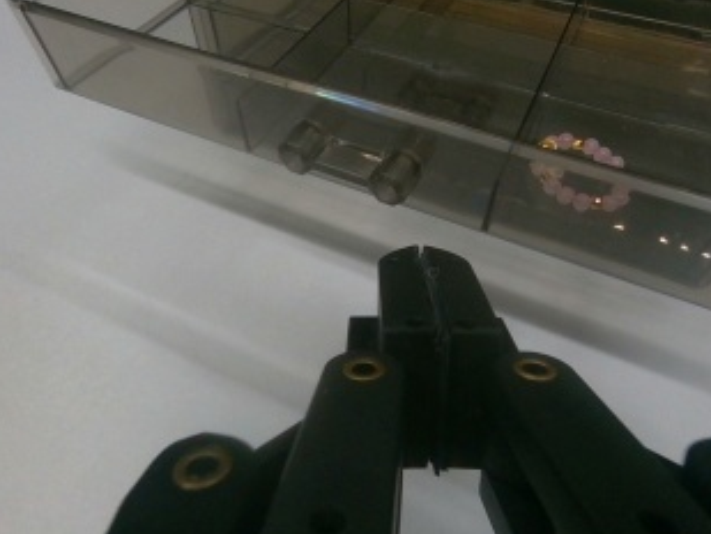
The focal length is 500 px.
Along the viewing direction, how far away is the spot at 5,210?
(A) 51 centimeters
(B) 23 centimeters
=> (B)
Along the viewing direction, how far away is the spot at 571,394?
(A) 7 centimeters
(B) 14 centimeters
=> (A)
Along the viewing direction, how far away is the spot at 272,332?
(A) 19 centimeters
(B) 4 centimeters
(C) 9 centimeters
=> (A)
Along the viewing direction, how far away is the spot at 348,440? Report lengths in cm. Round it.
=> 6 centimeters
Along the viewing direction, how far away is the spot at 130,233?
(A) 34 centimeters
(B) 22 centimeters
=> (B)
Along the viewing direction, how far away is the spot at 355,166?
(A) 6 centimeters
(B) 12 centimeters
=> (B)
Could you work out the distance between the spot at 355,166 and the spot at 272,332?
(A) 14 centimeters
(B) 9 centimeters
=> (B)
